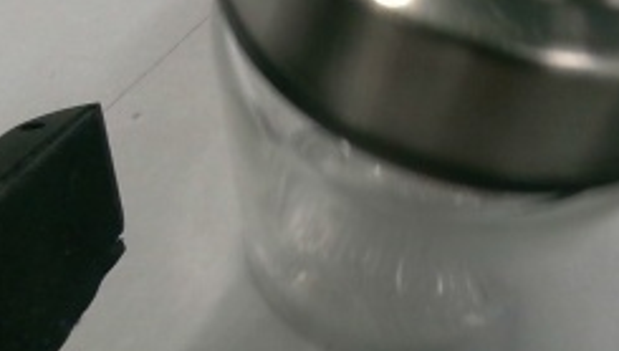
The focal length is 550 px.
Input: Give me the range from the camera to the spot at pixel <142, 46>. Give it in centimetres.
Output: about 18.1 cm
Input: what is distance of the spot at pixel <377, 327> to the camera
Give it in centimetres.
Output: about 13.8 cm
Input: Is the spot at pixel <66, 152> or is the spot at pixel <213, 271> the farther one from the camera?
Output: the spot at pixel <213, 271>
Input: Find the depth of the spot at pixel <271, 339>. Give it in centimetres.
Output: about 13.6 cm
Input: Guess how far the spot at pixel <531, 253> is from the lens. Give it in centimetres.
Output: about 14.9 cm
